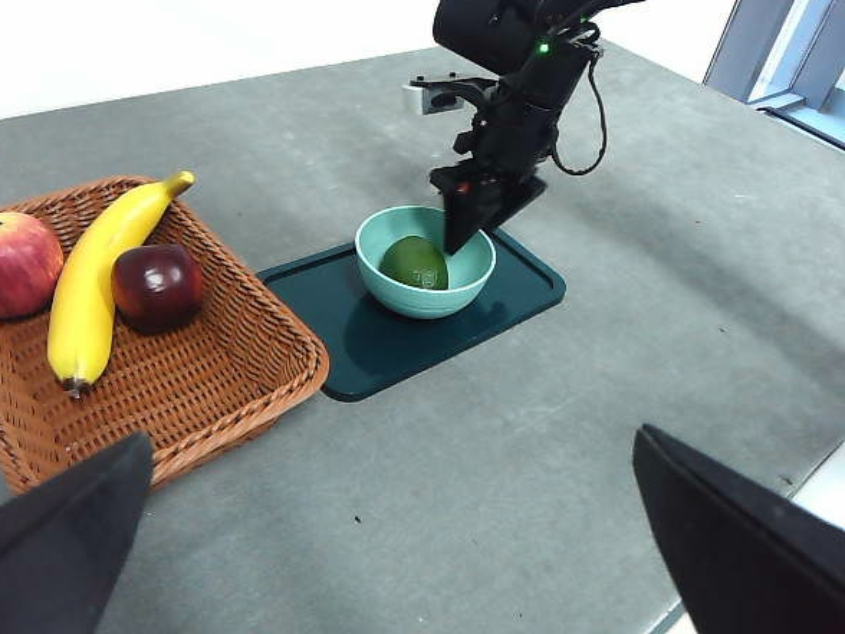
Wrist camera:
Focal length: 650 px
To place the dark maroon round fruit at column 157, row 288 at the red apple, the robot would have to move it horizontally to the left in the image.
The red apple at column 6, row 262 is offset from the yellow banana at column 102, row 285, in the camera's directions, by 5.8cm to the left, 1.6cm up and 2.3cm back.
